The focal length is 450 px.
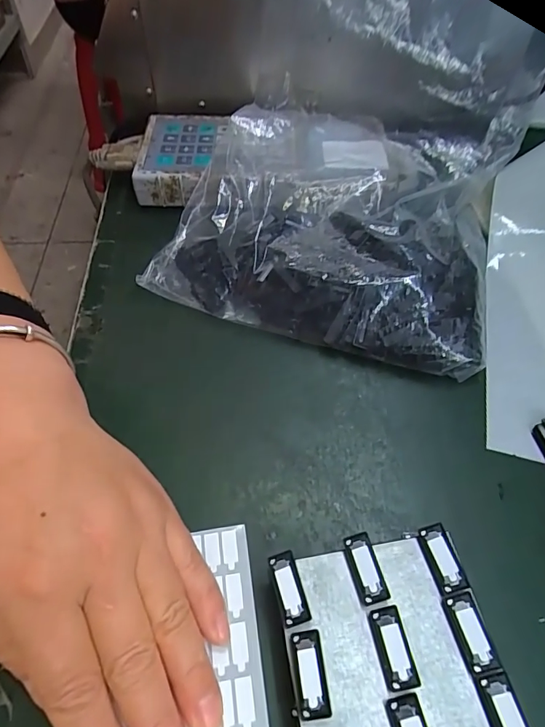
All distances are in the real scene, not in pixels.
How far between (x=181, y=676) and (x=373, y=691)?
7.1 centimetres

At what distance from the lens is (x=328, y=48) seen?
368 mm

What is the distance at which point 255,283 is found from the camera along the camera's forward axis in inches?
11.38

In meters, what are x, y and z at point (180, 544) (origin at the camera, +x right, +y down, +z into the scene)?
(-0.039, 0.076, 0.190)

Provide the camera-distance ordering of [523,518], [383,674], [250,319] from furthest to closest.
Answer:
[250,319], [523,518], [383,674]

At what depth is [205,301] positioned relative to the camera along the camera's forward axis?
296 mm

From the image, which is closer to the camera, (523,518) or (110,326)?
(523,518)

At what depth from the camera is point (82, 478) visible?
17.5cm

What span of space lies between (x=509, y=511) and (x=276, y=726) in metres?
0.14

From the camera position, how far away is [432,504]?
8.84 inches

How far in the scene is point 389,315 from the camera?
0.27 m

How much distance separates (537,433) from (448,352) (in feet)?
0.21

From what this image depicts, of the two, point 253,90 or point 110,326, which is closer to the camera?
point 110,326

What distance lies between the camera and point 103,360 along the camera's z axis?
27.3 centimetres

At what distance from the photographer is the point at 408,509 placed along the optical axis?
0.22m

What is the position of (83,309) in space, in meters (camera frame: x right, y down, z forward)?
(-0.123, -0.035, 0.295)

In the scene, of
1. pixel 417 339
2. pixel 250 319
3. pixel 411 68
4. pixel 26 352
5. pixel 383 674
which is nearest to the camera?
pixel 383 674

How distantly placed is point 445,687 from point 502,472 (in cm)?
10.8

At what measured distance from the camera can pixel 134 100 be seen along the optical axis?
0.41 metres

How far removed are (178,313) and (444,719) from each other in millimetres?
243

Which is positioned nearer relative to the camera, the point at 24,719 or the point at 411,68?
the point at 24,719

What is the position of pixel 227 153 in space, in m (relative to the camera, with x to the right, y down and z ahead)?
(-0.035, -0.164, 0.352)
